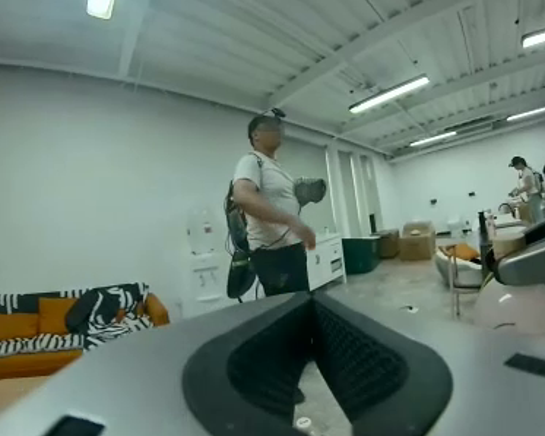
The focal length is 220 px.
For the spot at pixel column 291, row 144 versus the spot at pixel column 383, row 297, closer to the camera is the spot at pixel column 383, row 297.
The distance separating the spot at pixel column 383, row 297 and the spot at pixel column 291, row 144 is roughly 2.8 m.
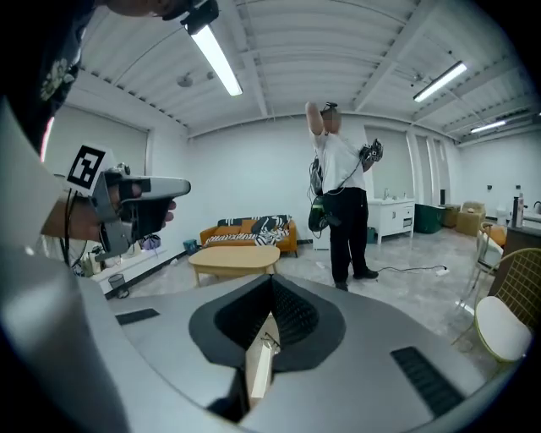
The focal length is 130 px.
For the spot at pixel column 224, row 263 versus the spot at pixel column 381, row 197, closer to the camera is the spot at pixel column 224, row 263.
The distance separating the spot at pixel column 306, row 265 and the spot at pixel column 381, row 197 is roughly 2.3 m.
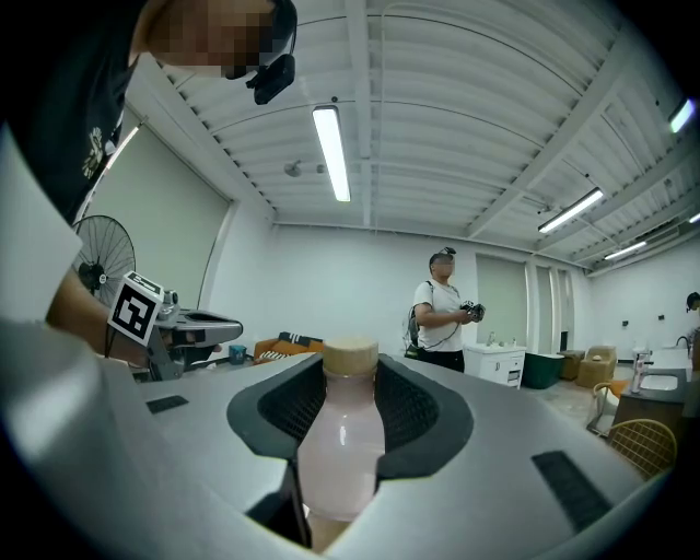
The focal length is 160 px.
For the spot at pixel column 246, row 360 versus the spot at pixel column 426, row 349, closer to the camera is the spot at pixel column 426, row 349.
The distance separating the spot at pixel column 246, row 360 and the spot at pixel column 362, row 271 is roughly 2.6 m.
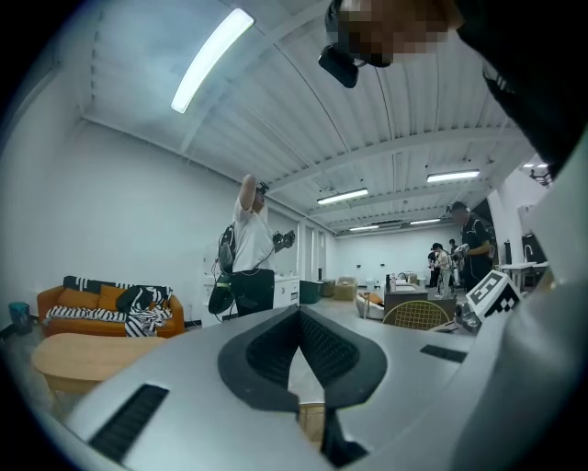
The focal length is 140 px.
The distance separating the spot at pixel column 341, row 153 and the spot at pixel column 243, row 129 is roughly 1.6 m.
